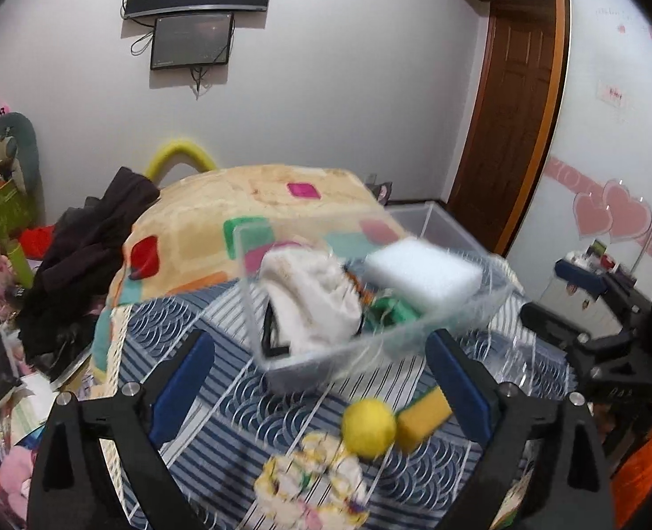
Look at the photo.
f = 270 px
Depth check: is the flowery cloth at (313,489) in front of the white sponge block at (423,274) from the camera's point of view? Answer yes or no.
yes
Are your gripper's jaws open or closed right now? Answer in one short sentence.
The gripper's jaws are open.
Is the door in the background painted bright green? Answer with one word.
No
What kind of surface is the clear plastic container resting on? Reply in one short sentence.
It is resting on a blue and white patterned cloth.
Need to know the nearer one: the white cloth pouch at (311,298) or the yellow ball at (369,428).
yellow ball
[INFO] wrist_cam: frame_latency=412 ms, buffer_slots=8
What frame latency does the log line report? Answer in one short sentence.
The log line reports a frame latency of 412 ms.
